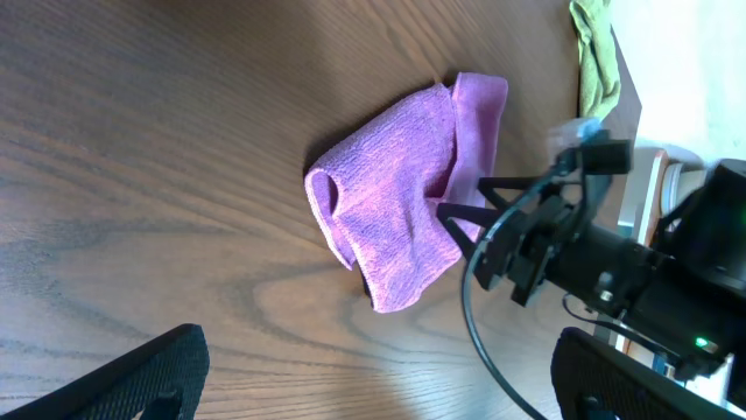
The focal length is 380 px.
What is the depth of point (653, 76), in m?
0.853
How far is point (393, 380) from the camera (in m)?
0.380
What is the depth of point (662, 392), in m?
0.062
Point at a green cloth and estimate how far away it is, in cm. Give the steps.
Location: (595, 89)
Opposite edges: (579, 60), (615, 56)
Size in pixels = sqrt((615 - 579)**2 + (60 - 56)**2) = 36 px
True size ~ 6.0 cm
Depth = focal length * true size / size in pixels = 380 * 6.0 / 36 = 63.3 cm
